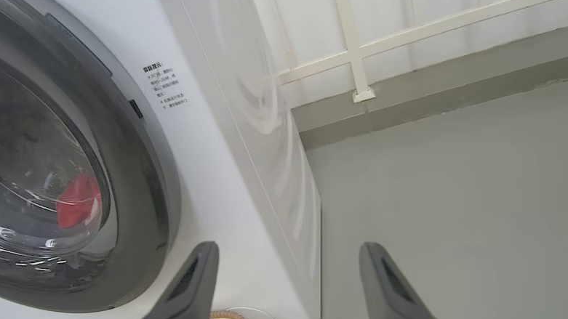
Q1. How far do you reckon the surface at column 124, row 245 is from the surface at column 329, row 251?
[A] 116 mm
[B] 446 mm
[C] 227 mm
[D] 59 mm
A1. [B] 446 mm

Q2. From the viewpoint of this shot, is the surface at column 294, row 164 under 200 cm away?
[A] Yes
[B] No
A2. [A] Yes

